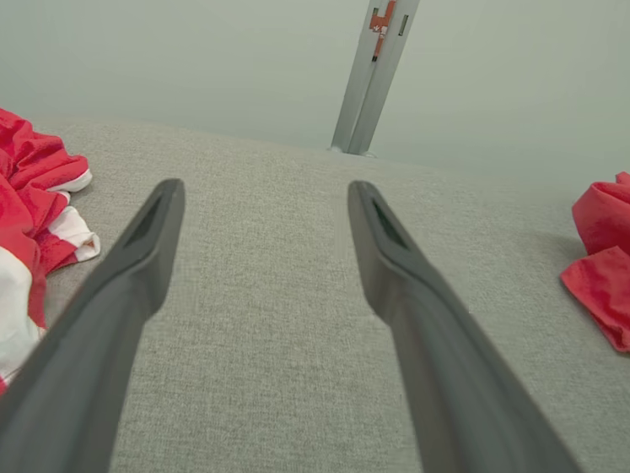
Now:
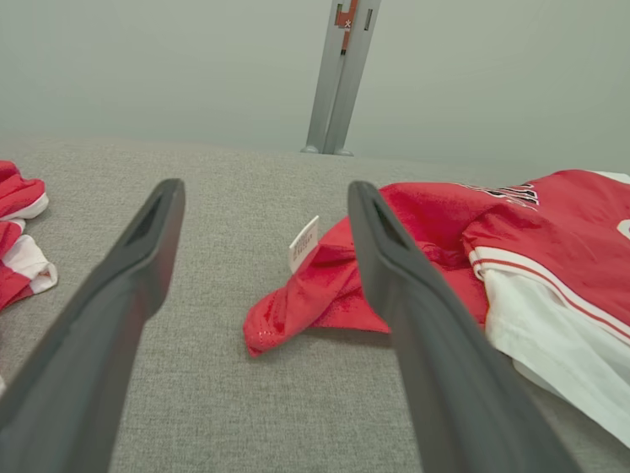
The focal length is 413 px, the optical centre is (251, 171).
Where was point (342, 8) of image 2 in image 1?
[378, 12]
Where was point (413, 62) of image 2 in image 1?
[445, 70]
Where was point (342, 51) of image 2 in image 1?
[374, 56]
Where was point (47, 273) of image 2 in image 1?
[91, 243]
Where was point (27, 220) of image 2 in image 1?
[71, 193]
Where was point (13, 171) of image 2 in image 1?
[60, 146]
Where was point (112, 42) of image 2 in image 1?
[149, 31]
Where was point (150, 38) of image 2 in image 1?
[186, 30]
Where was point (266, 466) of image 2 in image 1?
[295, 439]
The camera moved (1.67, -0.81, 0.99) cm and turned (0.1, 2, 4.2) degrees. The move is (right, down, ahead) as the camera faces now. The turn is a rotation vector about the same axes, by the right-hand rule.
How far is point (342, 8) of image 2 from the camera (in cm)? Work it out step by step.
In image 1: (378, 12)
Lens distortion: small
Without the rotation = (378, 12) rotated by (-0.1, -2, -4.2) degrees = (351, 6)
Parallax in x = 351 - 342 = 9 px, too small to triangulate
Estimated depth ≈ 67.6 cm
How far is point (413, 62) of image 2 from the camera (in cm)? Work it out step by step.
In image 1: (445, 70)
Lens distortion: small
Without the rotation = (445, 70) rotated by (-0.1, -2, -4.2) degrees = (420, 59)
Parallax in x = 420 - 413 = 7 px, too small to triangulate
Estimated depth ≈ 72.5 cm
